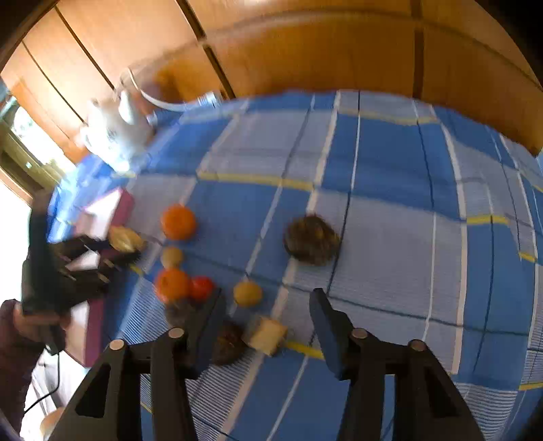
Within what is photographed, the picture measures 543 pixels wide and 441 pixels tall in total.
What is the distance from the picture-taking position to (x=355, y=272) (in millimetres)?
165

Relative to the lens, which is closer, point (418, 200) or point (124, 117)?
point (418, 200)

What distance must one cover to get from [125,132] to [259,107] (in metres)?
0.30

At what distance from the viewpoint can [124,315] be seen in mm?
208

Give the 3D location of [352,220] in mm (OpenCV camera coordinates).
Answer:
(81, -16, 187)

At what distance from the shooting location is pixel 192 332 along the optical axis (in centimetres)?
7.4

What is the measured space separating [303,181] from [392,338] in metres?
0.18

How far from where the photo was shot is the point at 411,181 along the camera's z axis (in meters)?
0.18

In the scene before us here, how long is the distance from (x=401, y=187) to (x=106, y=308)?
1.334 feet

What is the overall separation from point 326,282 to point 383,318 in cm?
5.9

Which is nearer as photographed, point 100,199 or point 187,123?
point 100,199

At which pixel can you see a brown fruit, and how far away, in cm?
[312,238], 16.3 cm

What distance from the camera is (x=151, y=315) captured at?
19.9cm

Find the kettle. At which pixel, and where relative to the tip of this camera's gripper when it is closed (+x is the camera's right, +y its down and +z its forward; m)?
(115, 131), offset (-0.330, -0.266, 0.188)

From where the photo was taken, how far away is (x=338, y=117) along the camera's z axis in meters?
0.25

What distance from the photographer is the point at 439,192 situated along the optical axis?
0.17 meters

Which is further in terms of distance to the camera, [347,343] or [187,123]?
[187,123]

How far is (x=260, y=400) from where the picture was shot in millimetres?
134

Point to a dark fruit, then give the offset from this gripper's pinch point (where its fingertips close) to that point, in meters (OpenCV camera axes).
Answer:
(227, 342), offset (-0.033, 0.046, 0.017)

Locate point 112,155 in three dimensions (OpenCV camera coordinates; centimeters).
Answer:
(-35.5, -18.8, 35.4)
